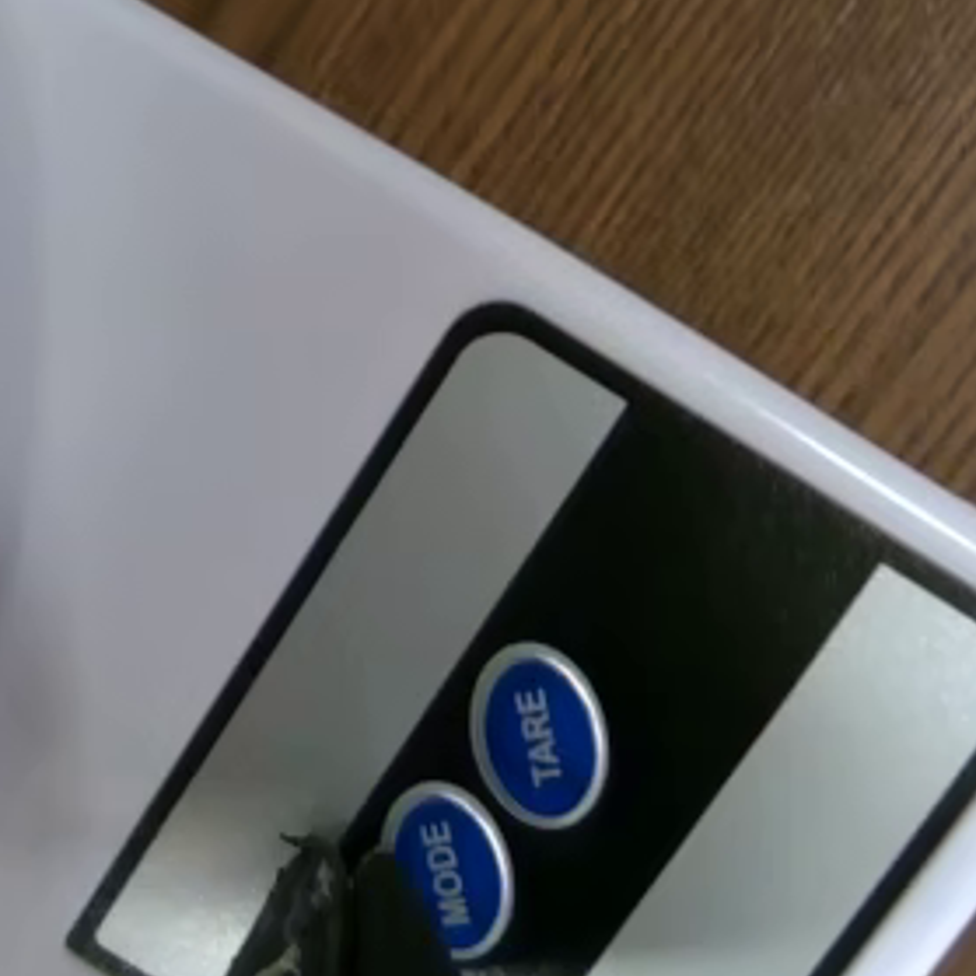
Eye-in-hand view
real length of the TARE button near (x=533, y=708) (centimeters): 1.5
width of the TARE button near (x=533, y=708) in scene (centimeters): 1.1
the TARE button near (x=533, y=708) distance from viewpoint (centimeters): 9.4
